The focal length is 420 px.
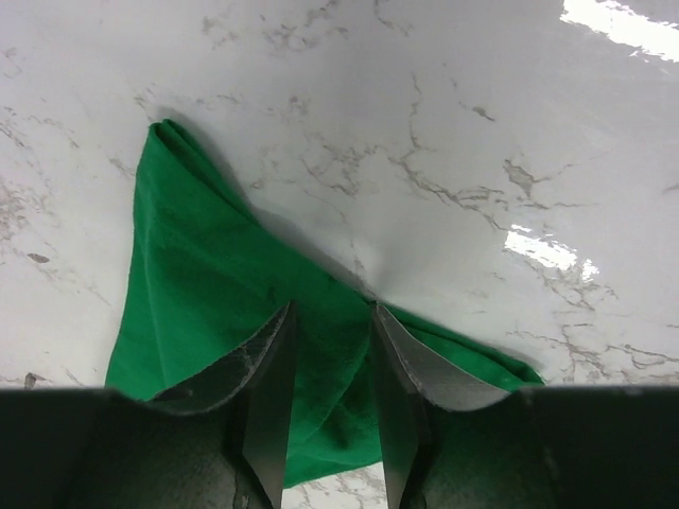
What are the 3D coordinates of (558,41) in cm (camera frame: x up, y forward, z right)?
(5.2, 10.0, 5.4)

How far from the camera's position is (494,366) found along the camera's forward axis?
0.508 ft

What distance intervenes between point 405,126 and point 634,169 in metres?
0.063

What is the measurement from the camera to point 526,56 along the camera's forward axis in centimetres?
10.4

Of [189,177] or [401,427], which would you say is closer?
[401,427]

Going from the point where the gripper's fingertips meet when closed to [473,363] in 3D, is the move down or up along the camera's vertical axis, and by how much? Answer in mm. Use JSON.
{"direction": "down", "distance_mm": 20}

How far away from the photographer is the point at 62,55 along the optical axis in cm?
14.2

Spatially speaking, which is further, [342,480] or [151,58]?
[342,480]

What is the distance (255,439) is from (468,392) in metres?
0.040

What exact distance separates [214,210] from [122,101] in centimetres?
4.9

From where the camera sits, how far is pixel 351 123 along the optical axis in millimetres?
126

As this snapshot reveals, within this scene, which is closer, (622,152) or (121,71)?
(622,152)

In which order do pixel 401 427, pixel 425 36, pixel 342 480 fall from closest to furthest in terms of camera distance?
pixel 401 427
pixel 425 36
pixel 342 480

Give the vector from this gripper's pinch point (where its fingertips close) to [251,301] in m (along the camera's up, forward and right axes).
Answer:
(0.002, 0.017, -0.032)

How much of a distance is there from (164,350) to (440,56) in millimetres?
160

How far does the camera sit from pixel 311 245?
156 mm

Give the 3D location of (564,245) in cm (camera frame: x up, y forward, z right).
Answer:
(0.3, 12.7, 7.0)

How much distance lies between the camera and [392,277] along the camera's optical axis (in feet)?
0.502

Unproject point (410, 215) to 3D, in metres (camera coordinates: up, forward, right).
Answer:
(0.013, 0.137, 0.024)

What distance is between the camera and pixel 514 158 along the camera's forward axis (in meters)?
0.118

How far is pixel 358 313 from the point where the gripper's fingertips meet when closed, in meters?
0.015

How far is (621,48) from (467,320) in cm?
9.5

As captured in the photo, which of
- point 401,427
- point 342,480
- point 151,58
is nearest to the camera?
point 401,427

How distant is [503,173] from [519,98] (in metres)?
0.021

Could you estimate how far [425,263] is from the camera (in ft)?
0.478

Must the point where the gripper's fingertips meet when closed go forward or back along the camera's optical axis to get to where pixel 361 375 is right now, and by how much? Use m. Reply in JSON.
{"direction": "forward", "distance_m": 0.023}

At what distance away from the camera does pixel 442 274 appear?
146 mm
